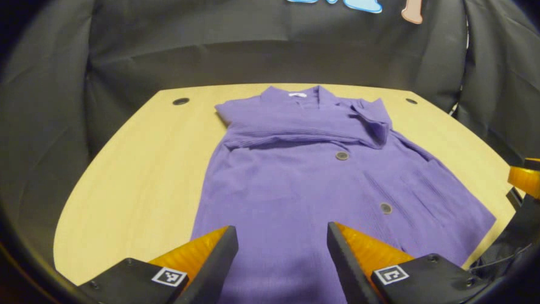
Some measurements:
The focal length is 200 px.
**Question:** What's the camera depth reading for the table at column 135, row 160?
**Answer:** Approx. 32.9 cm.

**Question:** Estimate how far from the lens the spot at column 131, row 65 is.
**Answer:** Approx. 60.5 cm.

**Question:** distance the table at column 135, row 160 and the spot at column 154, row 113
**Answer:** Approx. 25.2 cm.

**Question:** Estimate depth: the spot at column 176, row 79.
**Answer:** Approx. 67.7 cm.

**Question:** Which is closer: the spot at column 346, row 215, the spot at column 376, row 127?
**Answer:** The spot at column 346, row 215.

**Question:** Work out how much farther the spot at column 154, row 113 lies from the camera than the spot at column 362, row 189 does.
**Answer:** Approx. 23.8 cm.

